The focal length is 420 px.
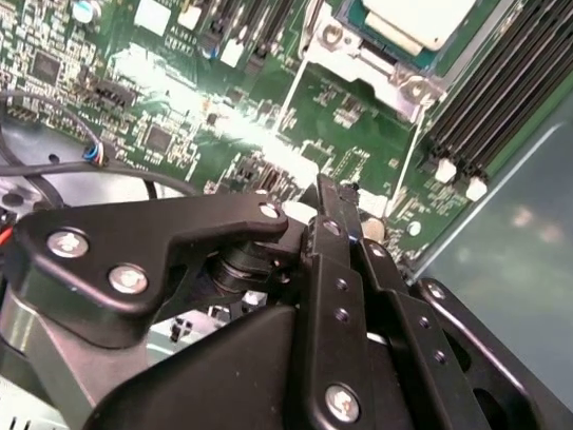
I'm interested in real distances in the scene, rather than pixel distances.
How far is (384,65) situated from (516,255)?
0.105 meters

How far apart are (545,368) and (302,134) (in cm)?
14.6

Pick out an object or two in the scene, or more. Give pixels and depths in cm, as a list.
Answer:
- cpu cover [379,63]: 18.6 cm

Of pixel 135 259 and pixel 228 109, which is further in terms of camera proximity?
pixel 228 109

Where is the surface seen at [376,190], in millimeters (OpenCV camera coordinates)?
(49, -14, 228)

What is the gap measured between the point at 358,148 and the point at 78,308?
17.2 cm

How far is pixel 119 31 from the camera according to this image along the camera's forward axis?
0.619 ft

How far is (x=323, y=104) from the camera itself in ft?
0.669

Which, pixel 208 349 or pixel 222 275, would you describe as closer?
pixel 208 349

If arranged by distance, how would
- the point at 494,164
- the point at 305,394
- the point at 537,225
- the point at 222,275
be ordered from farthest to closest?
1. the point at 494,164
2. the point at 537,225
3. the point at 222,275
4. the point at 305,394

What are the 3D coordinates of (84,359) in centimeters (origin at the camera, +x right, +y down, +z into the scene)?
(-3.2, 2.3, 6.5)

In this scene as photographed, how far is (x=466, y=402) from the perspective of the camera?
0.075 metres

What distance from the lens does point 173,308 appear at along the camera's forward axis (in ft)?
0.322

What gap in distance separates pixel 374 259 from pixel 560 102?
0.488ft

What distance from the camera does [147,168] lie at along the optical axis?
22.3 centimetres

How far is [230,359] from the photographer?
6.9 centimetres

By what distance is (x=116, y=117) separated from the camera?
209 millimetres

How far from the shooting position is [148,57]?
0.194 metres
